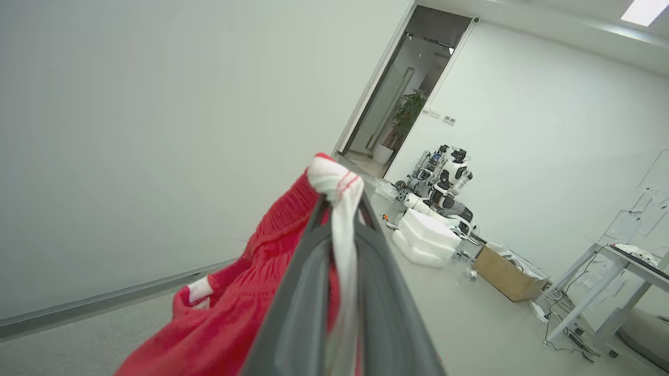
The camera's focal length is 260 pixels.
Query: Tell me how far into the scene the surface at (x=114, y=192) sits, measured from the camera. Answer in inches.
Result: 19.9 in, roughly.
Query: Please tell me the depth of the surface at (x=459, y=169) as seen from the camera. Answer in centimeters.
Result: Maybe 260.4 cm.
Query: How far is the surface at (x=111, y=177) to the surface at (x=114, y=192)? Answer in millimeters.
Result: The distance is about 38 mm.
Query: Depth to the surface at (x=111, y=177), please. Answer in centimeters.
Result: It's roughly 48.6 cm from the lens.
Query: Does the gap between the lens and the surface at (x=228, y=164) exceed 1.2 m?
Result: no
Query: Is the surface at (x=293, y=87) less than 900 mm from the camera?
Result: yes
